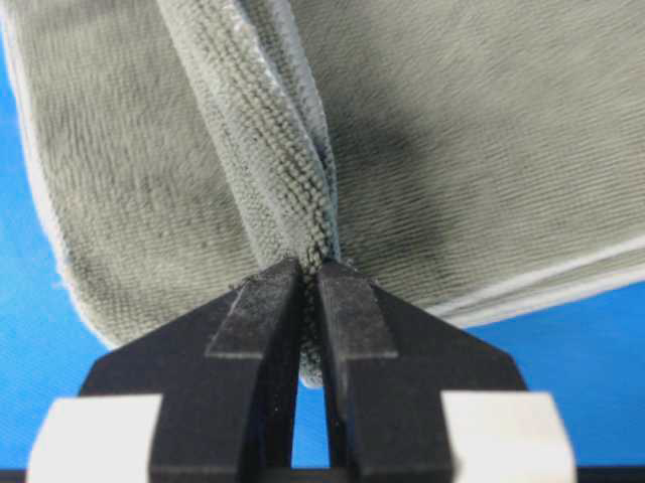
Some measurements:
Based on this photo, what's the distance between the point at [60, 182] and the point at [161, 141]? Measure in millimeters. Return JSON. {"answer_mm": 34}
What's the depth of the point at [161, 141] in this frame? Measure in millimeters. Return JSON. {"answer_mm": 202}
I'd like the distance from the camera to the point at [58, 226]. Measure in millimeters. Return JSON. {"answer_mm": 201}
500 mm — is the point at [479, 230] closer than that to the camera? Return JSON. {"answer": true}
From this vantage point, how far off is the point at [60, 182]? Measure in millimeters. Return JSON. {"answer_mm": 202}
